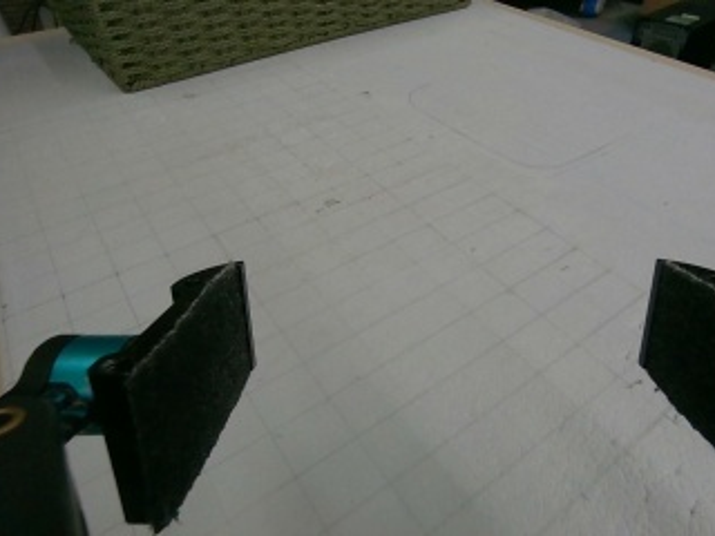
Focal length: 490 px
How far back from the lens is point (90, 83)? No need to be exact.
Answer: 41 cm
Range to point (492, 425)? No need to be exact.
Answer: 17 cm
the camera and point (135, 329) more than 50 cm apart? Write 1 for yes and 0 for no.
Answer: 0
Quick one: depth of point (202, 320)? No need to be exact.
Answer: 8 cm
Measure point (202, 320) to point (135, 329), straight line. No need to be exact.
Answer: 15 cm
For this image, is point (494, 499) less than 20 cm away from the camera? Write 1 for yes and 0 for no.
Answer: 1
